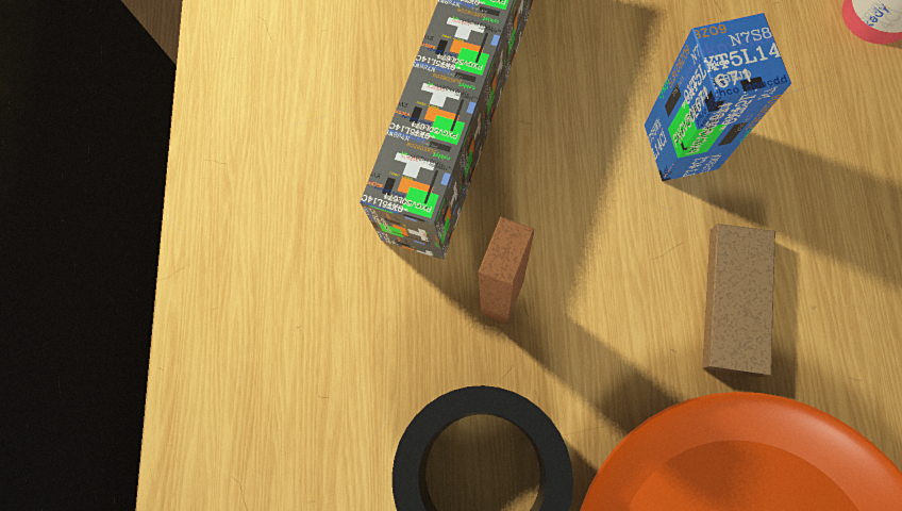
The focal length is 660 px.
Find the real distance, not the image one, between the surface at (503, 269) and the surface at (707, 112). about 15.6 centimeters
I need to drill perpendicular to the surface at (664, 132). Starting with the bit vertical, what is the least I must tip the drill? about 90°
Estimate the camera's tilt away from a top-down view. about 16°
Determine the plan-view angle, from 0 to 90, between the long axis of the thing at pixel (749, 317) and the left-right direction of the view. about 81°
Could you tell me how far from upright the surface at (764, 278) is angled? about 90°
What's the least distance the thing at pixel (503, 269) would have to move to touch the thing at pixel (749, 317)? about 12.7 centimeters
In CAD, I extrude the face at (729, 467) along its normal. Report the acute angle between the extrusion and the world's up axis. about 0°
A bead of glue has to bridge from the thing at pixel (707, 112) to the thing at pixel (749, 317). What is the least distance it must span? about 4.4 centimeters
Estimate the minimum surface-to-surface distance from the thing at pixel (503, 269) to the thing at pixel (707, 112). about 12.7 centimeters
